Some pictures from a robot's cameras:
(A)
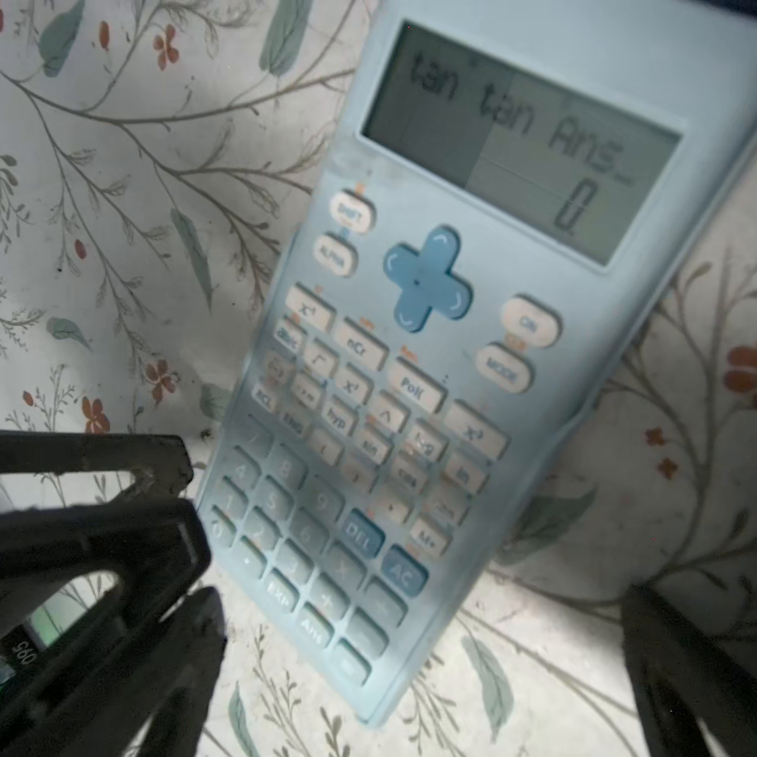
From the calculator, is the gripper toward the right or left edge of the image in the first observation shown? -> left
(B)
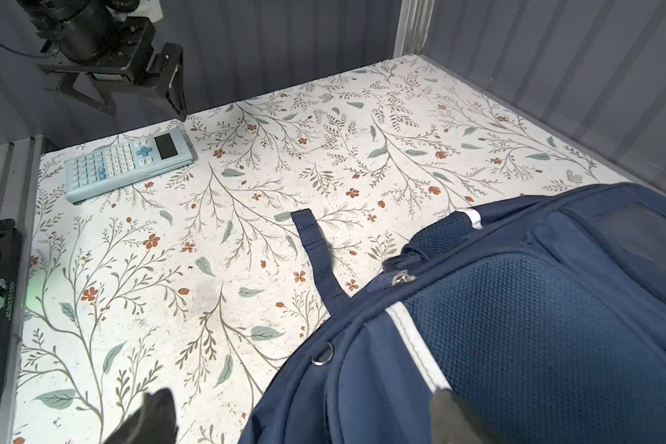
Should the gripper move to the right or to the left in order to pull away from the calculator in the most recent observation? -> right
